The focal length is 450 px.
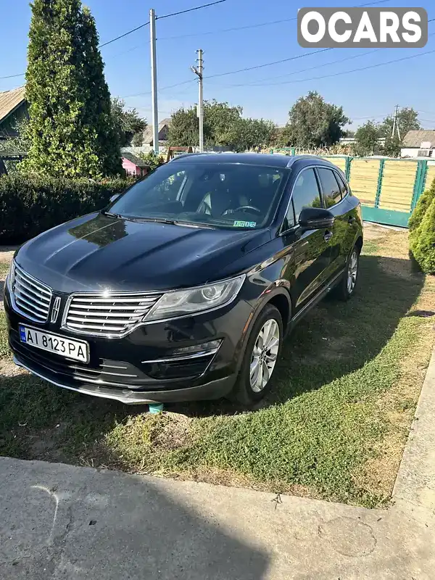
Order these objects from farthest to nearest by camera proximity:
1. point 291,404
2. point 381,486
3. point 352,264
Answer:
point 352,264 → point 291,404 → point 381,486

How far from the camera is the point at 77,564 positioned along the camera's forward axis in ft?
6.41

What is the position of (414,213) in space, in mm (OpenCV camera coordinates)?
(3412, -1326, 7738)

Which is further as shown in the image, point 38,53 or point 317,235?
point 38,53

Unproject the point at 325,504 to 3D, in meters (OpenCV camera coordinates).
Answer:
(0.56, 1.11, 2.31)

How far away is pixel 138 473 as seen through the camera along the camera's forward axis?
8.29ft

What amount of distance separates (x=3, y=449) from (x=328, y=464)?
76.5 inches

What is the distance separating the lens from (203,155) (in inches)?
177

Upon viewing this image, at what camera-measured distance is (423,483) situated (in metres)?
2.49

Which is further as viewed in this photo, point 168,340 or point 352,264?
point 352,264

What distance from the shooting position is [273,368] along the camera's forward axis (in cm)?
339

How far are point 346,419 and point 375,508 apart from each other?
0.79 metres

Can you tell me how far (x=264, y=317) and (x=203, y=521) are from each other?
133 cm

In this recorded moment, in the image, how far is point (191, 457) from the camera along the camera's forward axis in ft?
8.71

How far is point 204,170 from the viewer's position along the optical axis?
408 centimetres

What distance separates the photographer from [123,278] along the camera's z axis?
256 centimetres

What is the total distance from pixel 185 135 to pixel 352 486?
177 feet

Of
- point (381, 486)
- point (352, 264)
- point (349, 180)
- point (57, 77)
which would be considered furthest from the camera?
point (349, 180)

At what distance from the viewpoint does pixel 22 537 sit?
208 cm

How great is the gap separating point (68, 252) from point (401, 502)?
2441 mm

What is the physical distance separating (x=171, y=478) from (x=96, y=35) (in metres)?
10.6

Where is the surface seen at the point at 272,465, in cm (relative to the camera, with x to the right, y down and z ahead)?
(32, 102, 258)

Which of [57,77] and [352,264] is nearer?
[352,264]
